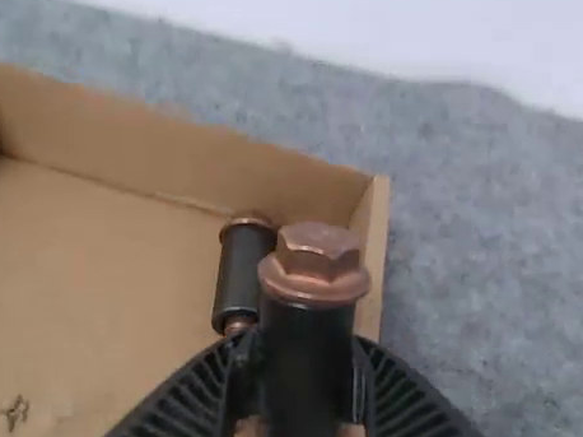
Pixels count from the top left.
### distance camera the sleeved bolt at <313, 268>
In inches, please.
4.2

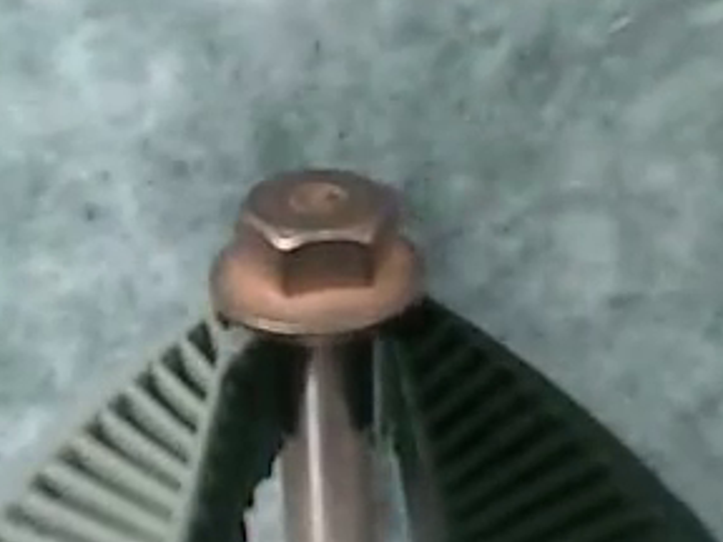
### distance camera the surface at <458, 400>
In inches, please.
4.2

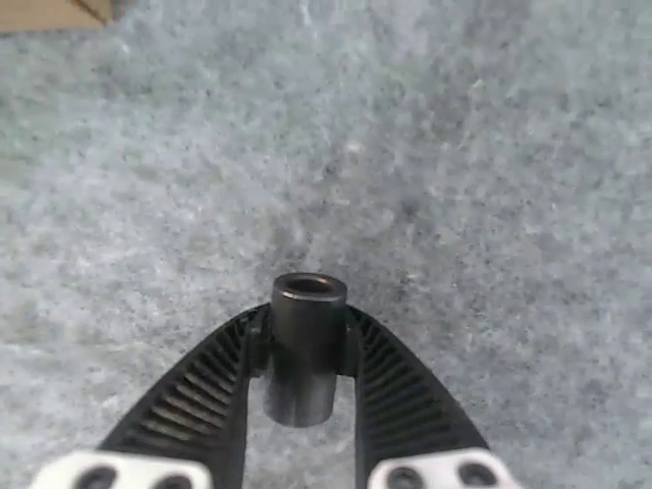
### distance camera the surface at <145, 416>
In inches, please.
3.3

